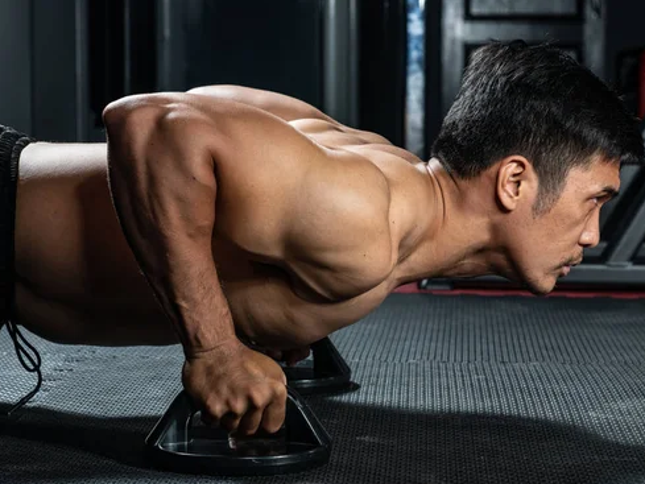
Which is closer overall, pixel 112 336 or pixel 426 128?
pixel 112 336

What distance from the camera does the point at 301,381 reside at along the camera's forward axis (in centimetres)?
188

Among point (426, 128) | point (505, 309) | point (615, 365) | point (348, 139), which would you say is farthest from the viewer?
point (426, 128)

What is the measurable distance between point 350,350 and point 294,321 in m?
0.88

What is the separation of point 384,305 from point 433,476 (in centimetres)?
169

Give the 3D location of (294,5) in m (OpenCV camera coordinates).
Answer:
(-0.11, -0.94, 4.29)

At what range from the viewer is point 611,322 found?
2.75m

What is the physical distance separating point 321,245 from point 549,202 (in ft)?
1.14

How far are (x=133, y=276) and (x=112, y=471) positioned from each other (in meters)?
0.27

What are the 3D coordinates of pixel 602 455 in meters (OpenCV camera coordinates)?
(0.39, 0.29, 1.49)

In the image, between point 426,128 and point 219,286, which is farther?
point 426,128

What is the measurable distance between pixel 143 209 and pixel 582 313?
189 centimetres

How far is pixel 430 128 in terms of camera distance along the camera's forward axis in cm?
481

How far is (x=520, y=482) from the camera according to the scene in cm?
136

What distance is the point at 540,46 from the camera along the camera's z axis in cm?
148

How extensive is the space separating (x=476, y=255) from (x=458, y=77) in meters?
3.53

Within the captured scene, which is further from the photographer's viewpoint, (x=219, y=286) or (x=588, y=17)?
(x=588, y=17)

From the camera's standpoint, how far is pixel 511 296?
3.27m

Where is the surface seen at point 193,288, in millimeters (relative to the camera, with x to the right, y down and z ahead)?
(-155, 55, 1292)

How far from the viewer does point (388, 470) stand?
55.2 inches

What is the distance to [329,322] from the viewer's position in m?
1.48

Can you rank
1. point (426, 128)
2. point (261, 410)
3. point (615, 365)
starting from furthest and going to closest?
point (426, 128)
point (615, 365)
point (261, 410)

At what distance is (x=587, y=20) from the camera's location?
4.85m
